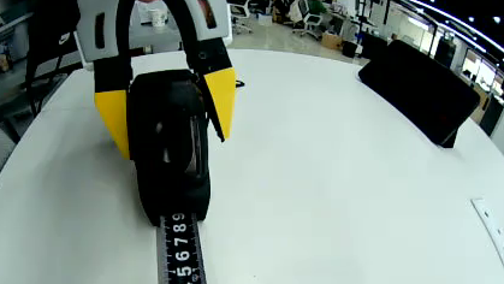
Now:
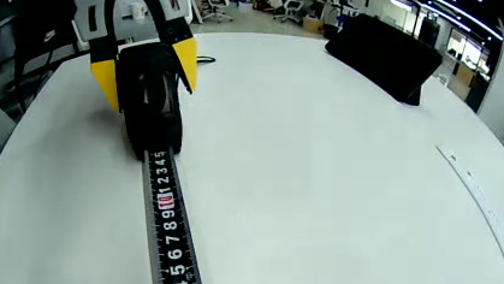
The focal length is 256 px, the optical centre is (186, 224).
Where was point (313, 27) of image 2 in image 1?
[331, 43]
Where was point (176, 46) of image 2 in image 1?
[209, 77]
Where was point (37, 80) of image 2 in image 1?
[51, 82]
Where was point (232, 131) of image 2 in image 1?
[268, 188]
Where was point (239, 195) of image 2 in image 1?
[275, 283]
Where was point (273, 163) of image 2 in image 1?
[315, 236]
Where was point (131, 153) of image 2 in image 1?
[145, 209]
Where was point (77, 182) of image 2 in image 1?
[78, 242]
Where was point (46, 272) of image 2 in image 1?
out of view
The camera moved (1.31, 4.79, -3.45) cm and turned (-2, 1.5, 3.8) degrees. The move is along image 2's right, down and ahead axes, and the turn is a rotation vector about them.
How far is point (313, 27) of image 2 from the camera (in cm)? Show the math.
Same point in image 1: (331, 43)
Lens distortion: too large to triangulate
Depth ≈ 308.8 cm
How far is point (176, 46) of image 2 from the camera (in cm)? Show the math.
Same point in image 1: (209, 77)
Lens distortion: too large to triangulate
Depth ≈ 16.9 cm
